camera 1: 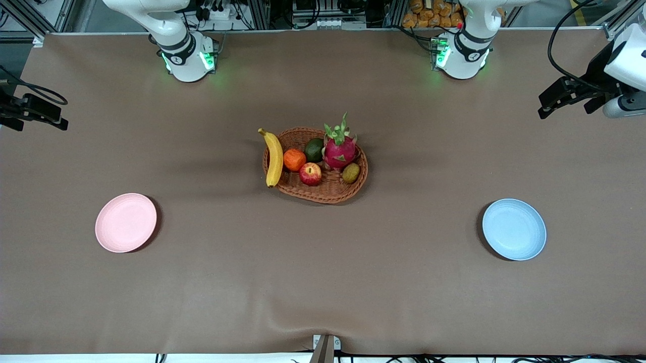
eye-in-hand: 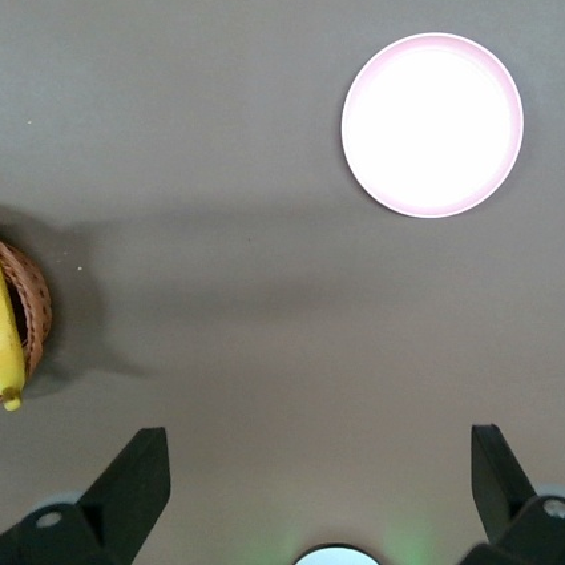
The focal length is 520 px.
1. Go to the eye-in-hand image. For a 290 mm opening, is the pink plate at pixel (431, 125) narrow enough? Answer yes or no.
yes
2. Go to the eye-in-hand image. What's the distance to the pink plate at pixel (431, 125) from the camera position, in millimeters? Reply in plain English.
572 mm from the camera.
